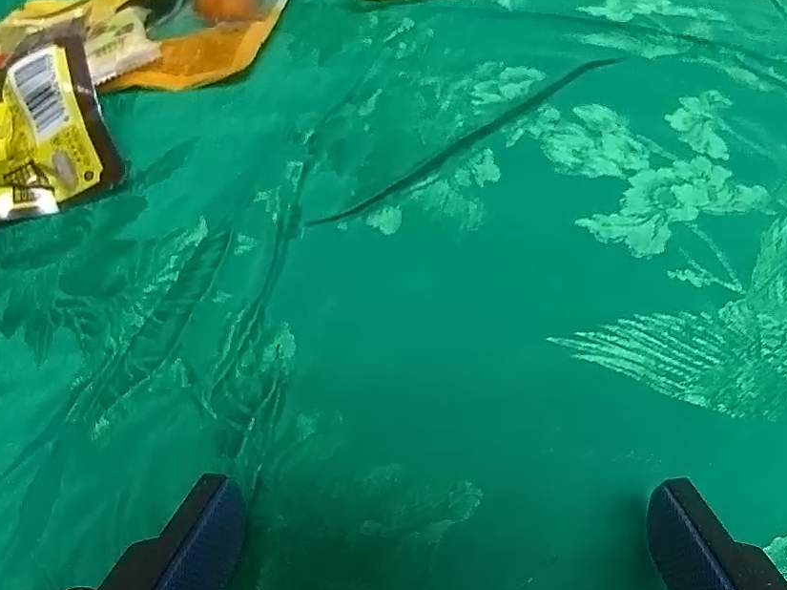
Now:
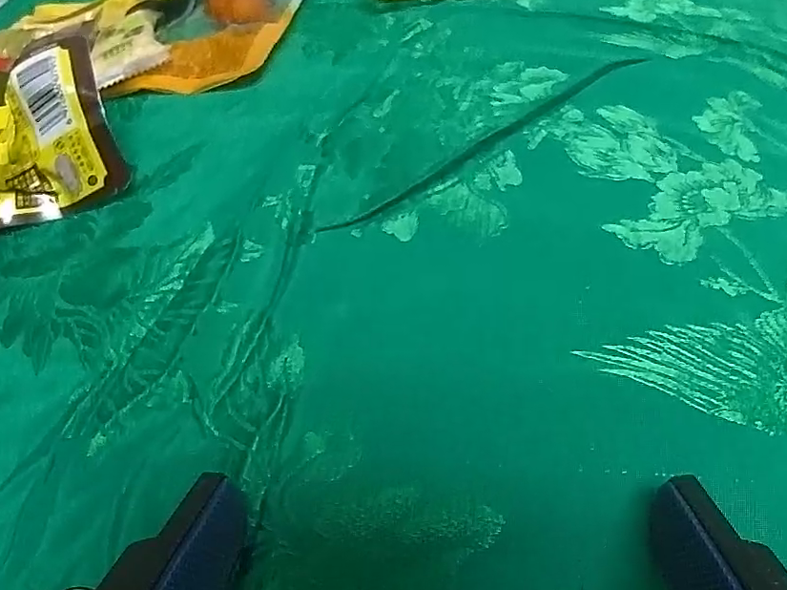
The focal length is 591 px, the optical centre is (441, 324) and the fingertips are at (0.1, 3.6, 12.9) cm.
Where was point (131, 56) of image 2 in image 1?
[122, 54]
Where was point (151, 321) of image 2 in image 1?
[149, 311]
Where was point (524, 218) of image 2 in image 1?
[501, 213]
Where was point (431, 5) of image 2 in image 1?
[414, 4]
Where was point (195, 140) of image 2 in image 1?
[187, 137]
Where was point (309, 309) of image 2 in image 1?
[299, 300]
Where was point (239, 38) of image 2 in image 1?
[228, 36]
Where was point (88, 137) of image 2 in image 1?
[84, 134]
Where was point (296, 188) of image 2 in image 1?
[285, 184]
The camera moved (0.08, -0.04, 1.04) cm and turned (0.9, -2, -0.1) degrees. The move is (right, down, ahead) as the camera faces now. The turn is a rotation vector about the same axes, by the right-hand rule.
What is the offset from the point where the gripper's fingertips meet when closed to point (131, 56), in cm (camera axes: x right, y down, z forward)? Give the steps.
Same point in image 1: (122, 54)
Lens distortion: too large to triangulate
Depth ≈ 22.2 cm
Right of the camera ≈ -14.1 cm
Down from the camera ≈ -12.2 cm
From the fingertips = (right, down, depth) - fingertips = (-14.1, -12.2, 22.2) - (0.1, 3.6, 12.9) = (-14.2, -15.8, 9.3) cm
Is that point where the fingertips would close? no
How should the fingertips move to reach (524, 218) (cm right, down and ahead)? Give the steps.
Same point in image 1: (501, 213)
Lens distortion: small
With the camera's turn undone = (501, 213) rotated by (-0.9, 2, 0.1) degrees = (522, 222)
Shift in y = 222 - 218 = 4 px, too small to triangulate
Depth ≈ 17.3 cm
Right of the camera = (x - centre x) * depth / focal length = (524 - 441) * 17.3 / 591 = 2.4 cm
Down from the camera = (y - centre y) * depth / focal length = (218 - 324) * 17.3 / 591 = -3.1 cm
From the fingertips = (right, down, depth) - fingertips = (2.4, -3.1, 17.3) - (0.1, 3.6, 12.9) = (2.3, -6.7, 4.4) cm
Is that point where the fingertips would close? no
